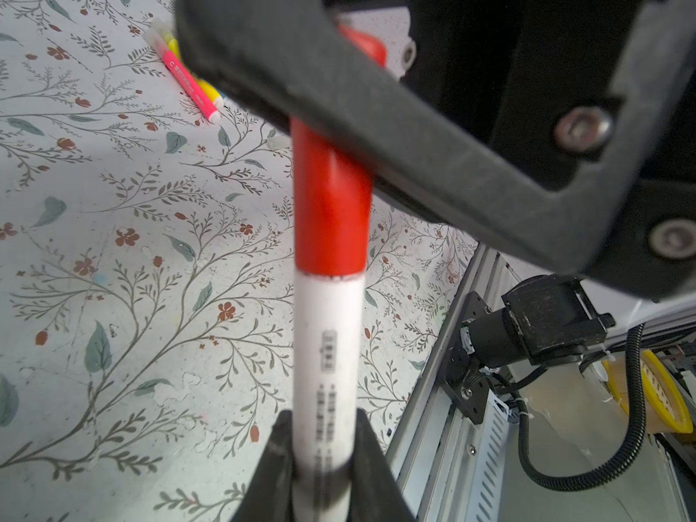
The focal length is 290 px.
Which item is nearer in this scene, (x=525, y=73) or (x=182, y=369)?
(x=525, y=73)

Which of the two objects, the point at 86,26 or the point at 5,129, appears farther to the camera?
the point at 86,26

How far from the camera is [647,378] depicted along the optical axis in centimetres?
63.7

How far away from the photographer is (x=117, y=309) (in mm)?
196

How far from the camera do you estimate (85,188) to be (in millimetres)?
219

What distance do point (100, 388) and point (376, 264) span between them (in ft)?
0.996

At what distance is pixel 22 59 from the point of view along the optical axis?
0.235m

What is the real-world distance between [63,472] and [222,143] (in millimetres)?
300

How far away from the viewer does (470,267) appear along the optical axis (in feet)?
1.830

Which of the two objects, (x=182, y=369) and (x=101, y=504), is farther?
(x=182, y=369)

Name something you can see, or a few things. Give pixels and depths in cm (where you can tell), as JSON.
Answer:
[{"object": "pen", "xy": [328, 344], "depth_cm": 5.9}, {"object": "red cap", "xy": [332, 226]}]

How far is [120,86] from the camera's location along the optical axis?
0.932ft

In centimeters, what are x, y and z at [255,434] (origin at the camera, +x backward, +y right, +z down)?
(-21.5, -7.0, 12.1)

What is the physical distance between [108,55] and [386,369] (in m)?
0.436

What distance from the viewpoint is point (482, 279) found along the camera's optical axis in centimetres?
55.7

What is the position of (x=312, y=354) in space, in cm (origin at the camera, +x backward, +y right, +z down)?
(-6.0, -0.8, 1.8)

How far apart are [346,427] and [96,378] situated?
19.4cm

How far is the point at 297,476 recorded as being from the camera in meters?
0.065
